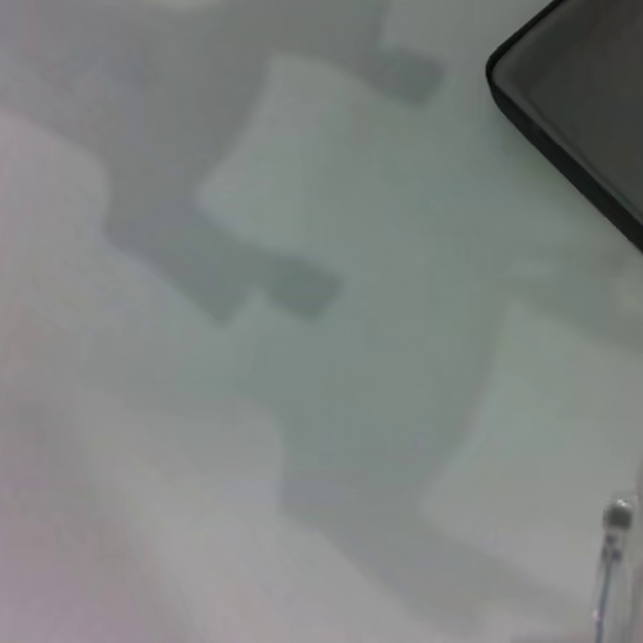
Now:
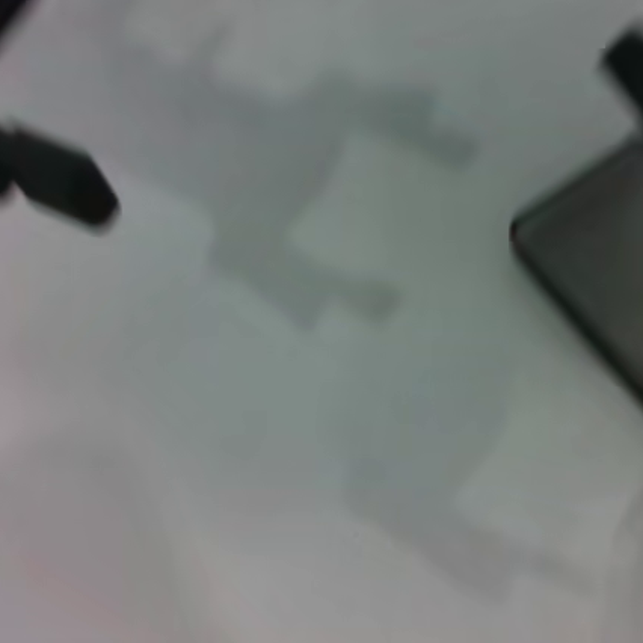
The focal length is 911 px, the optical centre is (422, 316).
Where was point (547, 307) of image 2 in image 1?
[544, 165]
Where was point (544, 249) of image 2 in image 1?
[532, 90]
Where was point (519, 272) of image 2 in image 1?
[506, 124]
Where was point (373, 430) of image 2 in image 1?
[343, 349]
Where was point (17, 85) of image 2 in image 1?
out of view
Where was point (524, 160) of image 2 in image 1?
out of view
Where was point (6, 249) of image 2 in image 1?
out of view
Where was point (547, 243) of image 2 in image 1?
[536, 81]
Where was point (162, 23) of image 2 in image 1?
out of view
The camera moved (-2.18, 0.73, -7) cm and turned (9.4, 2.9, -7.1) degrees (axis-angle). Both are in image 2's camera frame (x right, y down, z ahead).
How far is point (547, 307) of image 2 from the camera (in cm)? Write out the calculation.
Same point in image 1: (544, 165)
Lens distortion: small
Without the rotation = (544, 165) rotated by (-9.4, -2.9, 7.1) degrees = (504, 329)
Shift in x = 504 − 547 = -43 px
Pixels from centre = 504 − 422 = 82 px
Depth = (focal length × move right − pixels from centre × move ahead) ÷ shift = (911 × (-2.18) − 82 × (-7)) ÷ (-43) = (-1985.98 − (-574)) ÷ (-43) = -1411.98 ÷ (-43) = 32.8 cm
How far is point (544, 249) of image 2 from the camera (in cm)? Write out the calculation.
Same point in image 1: (532, 90)
Lens distortion: small
Without the rotation = (532, 90) rotated by (-9.4, -2.9, 7.1) degrees = (500, 256)
Shift in x = 500 − 544 = -44 px
Pixels from centre = 500 − 422 = 78 px
Depth = (focal length × move right − pixels from centre × move ahead) ÷ shift = (911 × (-2.18) − 78 × (-7)) ÷ (-44) = (-1985.98 − (-546)) ÷ (-44) = -1439.98 ÷ (-44) = 32.7 cm
